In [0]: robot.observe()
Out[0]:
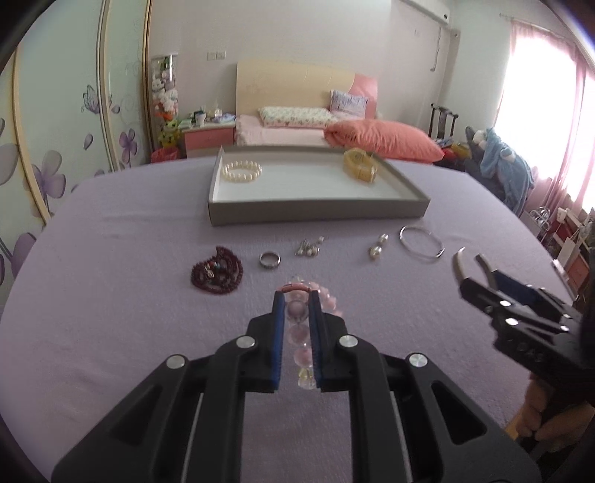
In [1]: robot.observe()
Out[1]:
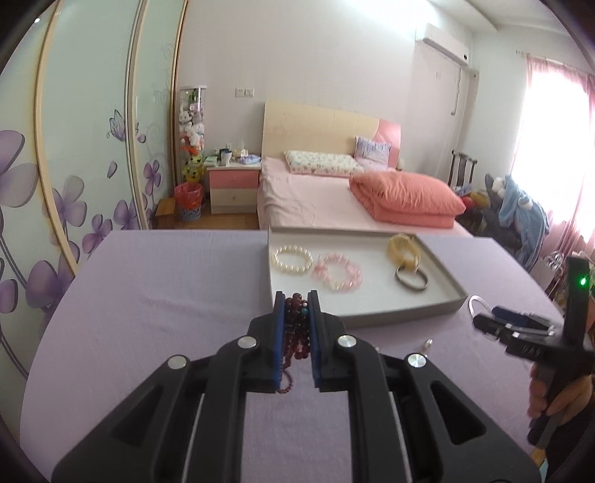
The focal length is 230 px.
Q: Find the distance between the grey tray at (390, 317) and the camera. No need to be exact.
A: 11 inches
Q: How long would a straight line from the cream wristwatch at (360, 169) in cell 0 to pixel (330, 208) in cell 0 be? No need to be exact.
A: 6 inches
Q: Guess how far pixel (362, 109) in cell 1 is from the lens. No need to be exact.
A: 79 inches
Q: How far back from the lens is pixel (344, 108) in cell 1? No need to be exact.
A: 78 inches
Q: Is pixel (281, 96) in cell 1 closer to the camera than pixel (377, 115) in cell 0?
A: yes
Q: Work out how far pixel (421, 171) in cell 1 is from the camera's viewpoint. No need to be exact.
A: 99 inches
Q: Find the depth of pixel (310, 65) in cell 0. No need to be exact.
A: 67 inches
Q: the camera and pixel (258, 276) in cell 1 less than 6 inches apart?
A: no
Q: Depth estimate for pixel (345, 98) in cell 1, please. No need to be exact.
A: 76 inches
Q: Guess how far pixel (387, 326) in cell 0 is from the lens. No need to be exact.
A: 7 inches
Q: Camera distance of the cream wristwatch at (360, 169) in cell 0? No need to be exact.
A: 16 inches
